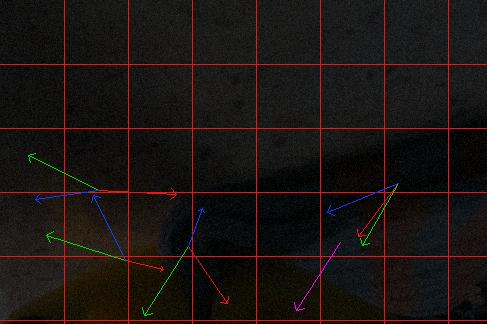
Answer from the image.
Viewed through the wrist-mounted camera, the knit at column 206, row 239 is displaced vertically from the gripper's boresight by 0.018 m up.
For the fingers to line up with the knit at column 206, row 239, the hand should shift 0.001 m to the right.
